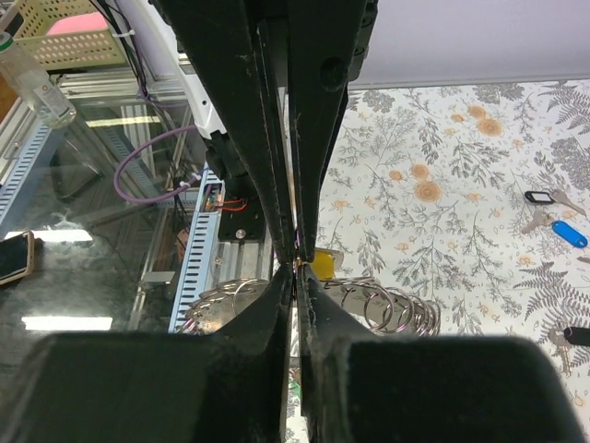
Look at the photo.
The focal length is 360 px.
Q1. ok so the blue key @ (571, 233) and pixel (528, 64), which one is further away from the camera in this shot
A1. pixel (528, 64)

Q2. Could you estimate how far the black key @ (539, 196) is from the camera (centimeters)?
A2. 53.0

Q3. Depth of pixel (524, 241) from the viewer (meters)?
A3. 0.499

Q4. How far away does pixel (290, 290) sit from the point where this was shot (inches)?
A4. 4.5

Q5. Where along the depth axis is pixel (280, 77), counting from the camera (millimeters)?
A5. 105

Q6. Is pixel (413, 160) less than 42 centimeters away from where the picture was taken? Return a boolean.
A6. false

